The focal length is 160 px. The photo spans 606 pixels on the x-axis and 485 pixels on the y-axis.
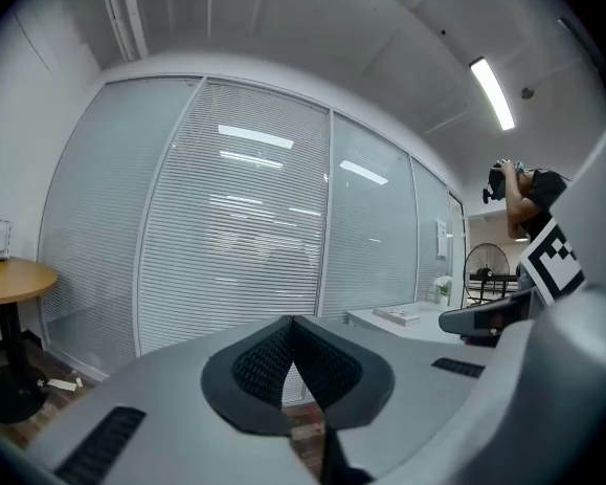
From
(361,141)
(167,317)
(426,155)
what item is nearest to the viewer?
(167,317)

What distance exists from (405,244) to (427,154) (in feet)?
4.639

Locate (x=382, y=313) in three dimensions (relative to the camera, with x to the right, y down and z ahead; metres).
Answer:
(0.446, 0.398, 0.796)

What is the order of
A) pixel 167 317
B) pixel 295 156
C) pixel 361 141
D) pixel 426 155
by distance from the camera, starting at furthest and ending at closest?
pixel 426 155
pixel 361 141
pixel 295 156
pixel 167 317

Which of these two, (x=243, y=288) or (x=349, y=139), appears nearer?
(x=243, y=288)

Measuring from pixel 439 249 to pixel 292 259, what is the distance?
157.2 centimetres

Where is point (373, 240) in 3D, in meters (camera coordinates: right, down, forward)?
(0.474, -0.013, 1.023)

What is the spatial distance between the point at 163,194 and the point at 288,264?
740 millimetres

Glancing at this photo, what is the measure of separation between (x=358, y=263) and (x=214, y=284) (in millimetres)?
823

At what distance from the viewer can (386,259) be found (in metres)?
1.059

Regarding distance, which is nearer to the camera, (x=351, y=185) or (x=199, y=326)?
(x=199, y=326)

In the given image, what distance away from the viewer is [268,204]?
0.799 meters

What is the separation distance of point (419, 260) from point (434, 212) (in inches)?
26.02

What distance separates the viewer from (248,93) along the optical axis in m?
0.802

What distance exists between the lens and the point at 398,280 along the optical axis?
3.579 ft

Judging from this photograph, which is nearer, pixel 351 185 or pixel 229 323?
pixel 229 323

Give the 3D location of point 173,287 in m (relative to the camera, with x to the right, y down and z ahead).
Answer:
(-0.604, 0.216, 0.595)

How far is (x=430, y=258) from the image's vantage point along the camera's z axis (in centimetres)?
129.6

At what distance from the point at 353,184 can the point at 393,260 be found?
2.025ft

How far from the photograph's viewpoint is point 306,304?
82.8 centimetres

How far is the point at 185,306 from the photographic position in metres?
0.604

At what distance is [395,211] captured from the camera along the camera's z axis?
114.2 cm

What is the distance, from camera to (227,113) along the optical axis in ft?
2.450
